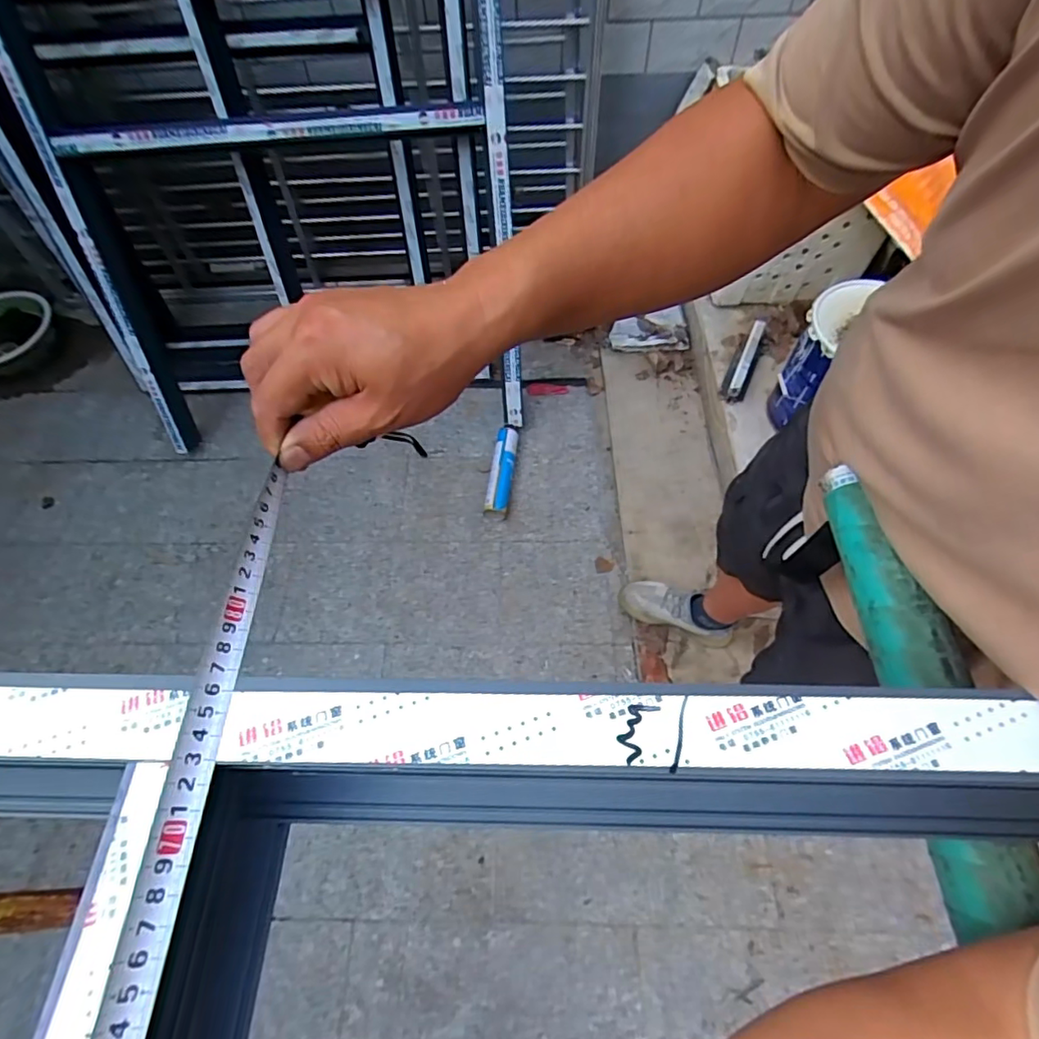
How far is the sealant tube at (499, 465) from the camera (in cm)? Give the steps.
Opposite edges: (510, 426), (495, 513)
Actual size ≈ 27.3 cm
Size in pixels = √((510 - 495)² + (513 - 426)²) = 88 px
Focal length ≈ 550 px
Depth = focal length × actual size / size in pixels = 550 × 27.3 / 88 = 170.6 cm
